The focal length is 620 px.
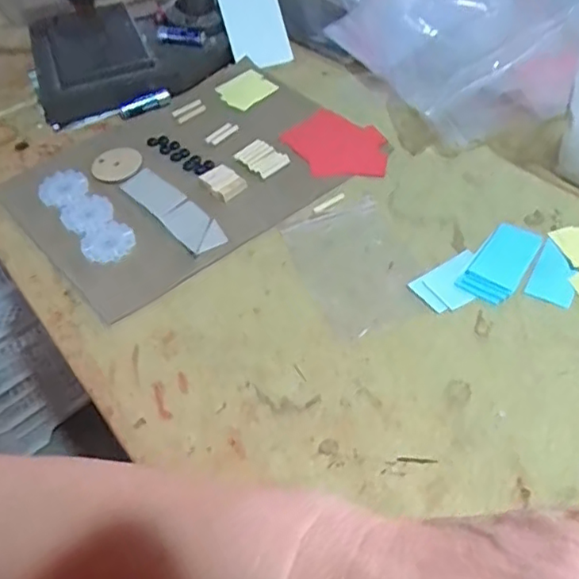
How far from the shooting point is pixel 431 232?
1.525 ft

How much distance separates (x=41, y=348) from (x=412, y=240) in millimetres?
784

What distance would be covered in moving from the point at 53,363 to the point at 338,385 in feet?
2.717

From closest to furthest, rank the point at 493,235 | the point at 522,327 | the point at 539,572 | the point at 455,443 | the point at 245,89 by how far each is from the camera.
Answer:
1. the point at 539,572
2. the point at 455,443
3. the point at 522,327
4. the point at 493,235
5. the point at 245,89

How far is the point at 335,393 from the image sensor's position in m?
0.372

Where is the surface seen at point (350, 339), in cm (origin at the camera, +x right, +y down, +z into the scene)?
(4.0, 3.3, 40.1)

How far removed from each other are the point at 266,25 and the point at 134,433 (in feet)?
1.485

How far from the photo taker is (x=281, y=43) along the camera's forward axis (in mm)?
645

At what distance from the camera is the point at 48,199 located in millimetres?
495

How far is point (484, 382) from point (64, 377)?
90.4cm

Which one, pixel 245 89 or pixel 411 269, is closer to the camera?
pixel 411 269

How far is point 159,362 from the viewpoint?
397 mm

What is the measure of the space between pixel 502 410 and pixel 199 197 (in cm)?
28.0

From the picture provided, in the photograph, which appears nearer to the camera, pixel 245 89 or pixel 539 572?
pixel 539 572

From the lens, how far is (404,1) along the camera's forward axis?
606mm

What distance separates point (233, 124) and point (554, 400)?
1.192 ft

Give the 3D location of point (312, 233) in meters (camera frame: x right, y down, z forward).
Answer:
(0.017, -0.042, 0.469)

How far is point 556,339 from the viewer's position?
1.290 feet

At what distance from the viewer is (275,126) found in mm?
571

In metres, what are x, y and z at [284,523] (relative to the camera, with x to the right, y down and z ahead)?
(-0.002, 0.078, 0.205)

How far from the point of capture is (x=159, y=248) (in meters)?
0.458

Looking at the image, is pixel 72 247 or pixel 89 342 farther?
pixel 72 247

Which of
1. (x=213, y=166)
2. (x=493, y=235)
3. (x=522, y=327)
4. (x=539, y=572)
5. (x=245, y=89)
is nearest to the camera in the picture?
(x=539, y=572)
